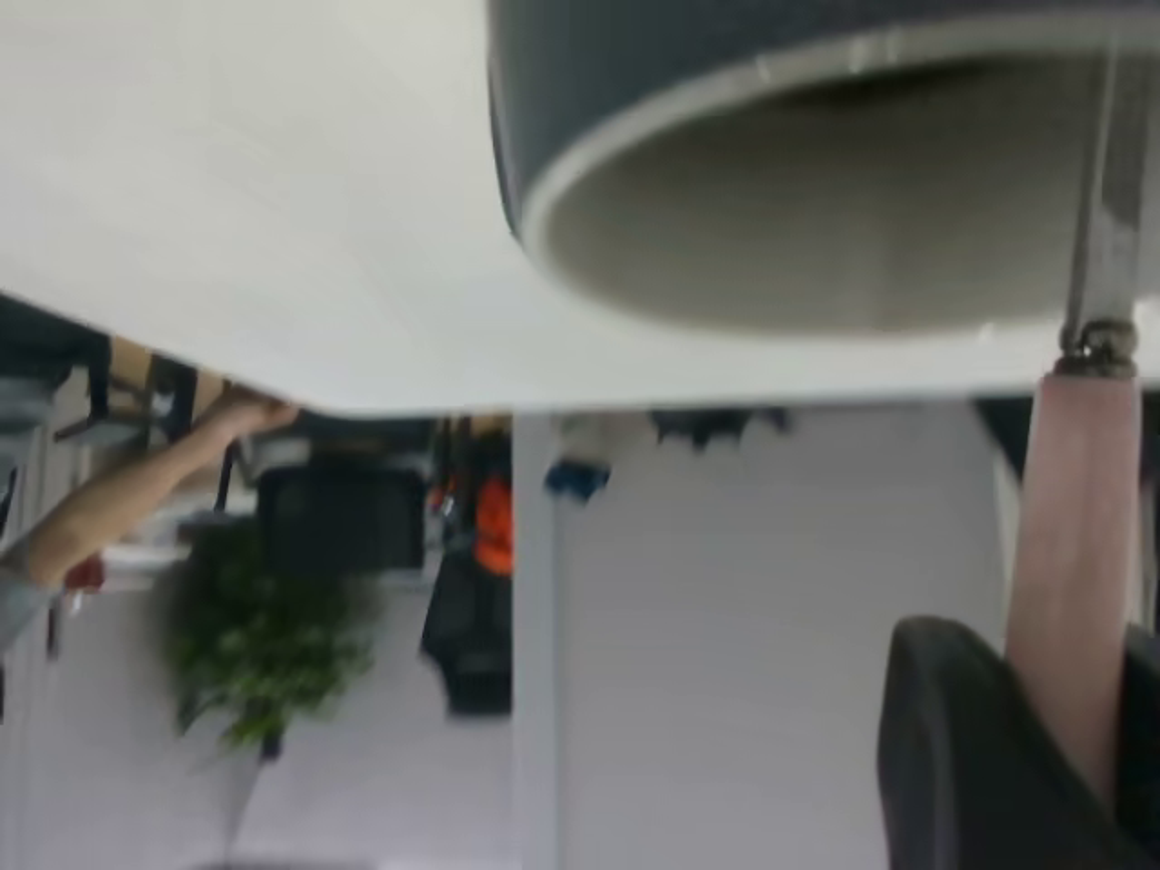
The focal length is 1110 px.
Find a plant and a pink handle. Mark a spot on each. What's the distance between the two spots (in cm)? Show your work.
Plant: pixel (274, 635), depth ≈ 377.7 cm
Pink handle: pixel (1070, 526), depth ≈ 11.5 cm
Difference in the image plane ≈ 128.8 cm
Depth difference = 377.7 - 11.5 = 366.2 cm
Total distance = √(difference in the image plane² + depth difference²) = √(128.8² + 366.2²) = 388.2 cm
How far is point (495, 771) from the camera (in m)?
3.658
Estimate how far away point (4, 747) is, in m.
1.605
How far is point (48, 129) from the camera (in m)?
0.298
